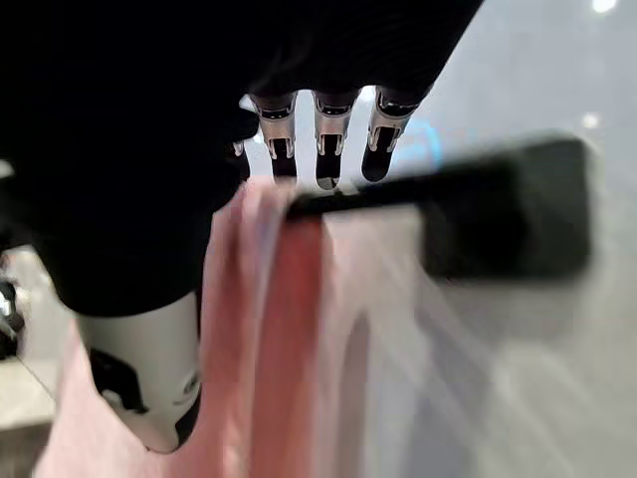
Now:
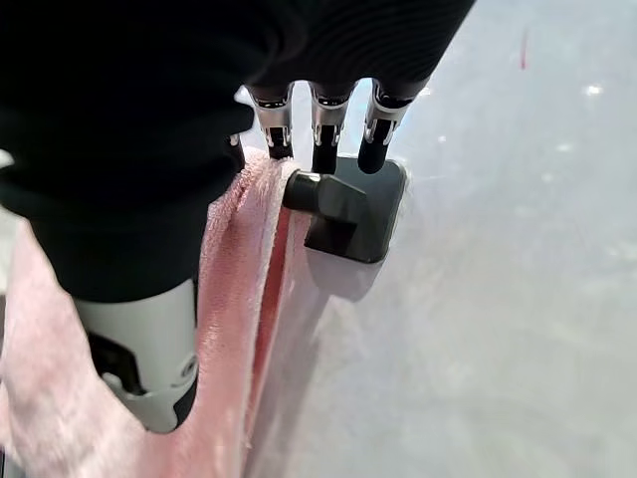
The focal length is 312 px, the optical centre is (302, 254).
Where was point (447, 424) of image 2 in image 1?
out of view
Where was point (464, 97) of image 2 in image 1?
[611, 111]
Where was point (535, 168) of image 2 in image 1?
out of view
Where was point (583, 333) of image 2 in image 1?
out of view
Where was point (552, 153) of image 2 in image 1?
out of view
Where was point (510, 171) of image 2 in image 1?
out of view
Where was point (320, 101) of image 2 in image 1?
moved
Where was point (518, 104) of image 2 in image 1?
out of view
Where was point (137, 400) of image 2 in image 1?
on the gripper
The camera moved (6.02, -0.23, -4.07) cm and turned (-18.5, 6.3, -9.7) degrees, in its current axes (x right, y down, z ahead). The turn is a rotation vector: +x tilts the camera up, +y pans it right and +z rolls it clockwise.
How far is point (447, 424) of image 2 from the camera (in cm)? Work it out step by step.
Same point in image 1: out of view, so can't triangulate
Depth ≈ 18.2 cm
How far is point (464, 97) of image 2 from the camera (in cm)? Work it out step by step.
Same point in image 1: (611, 111)
Lens distortion: small
Without the rotation = (611, 111) rotated by (18.5, -6.3, 9.7) degrees = (627, 52)
Parallax in x = 627 - 464 = 163 px
Pixels from centre = 627 - 302 = 325 px
Depth = (focal length * move right - pixels from centre * move ahead) / parallax = (312 * 6.02 - 325 * (-4.07)) / 163 = (1878.24 - (-1322.75)) / 163 = 3200.99 / 163 = 19.6 cm
